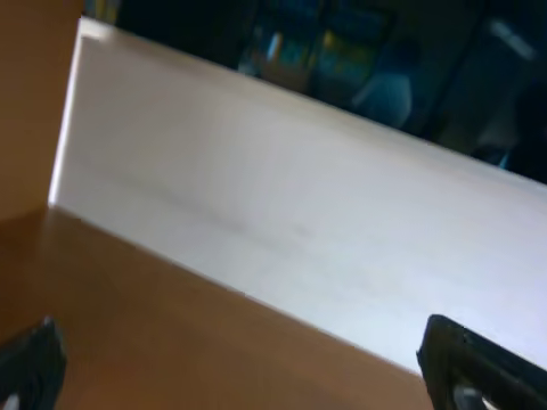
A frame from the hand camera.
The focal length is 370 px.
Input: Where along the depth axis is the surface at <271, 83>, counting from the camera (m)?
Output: Approx. 0.703 m.
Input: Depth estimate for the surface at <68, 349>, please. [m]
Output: Approx. 0.451 m.
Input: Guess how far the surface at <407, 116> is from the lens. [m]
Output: Approx. 0.671 m.
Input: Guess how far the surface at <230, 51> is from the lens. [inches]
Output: Approx. 27.7 in.
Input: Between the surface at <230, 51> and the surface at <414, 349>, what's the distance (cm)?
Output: Approx. 65.4 cm.
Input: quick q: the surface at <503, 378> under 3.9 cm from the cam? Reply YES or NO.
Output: NO.
